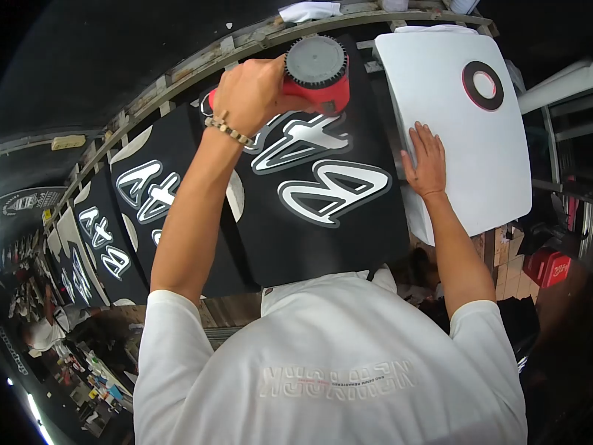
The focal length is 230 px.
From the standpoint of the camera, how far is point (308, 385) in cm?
19.6

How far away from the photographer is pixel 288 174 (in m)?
0.523

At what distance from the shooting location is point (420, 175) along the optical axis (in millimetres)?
426

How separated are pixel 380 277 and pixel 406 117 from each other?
1.313ft

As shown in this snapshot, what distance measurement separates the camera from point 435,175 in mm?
417

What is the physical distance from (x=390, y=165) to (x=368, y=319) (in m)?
0.342

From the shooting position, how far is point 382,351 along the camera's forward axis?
0.241m

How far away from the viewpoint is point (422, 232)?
0.527m

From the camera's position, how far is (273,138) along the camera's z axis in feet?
1.638

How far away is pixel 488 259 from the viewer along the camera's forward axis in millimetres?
1177

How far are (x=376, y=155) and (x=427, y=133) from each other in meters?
0.131

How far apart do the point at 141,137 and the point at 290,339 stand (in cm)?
67.2

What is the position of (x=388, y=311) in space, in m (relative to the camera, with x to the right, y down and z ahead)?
(0.141, 0.140, 0.318)

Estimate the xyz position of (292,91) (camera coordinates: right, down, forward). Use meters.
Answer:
(-0.009, -0.177, 0.272)

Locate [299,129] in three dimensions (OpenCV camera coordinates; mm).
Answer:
(4, -209, 487)

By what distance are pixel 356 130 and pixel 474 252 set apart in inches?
13.83

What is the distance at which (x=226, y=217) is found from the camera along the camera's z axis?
572mm
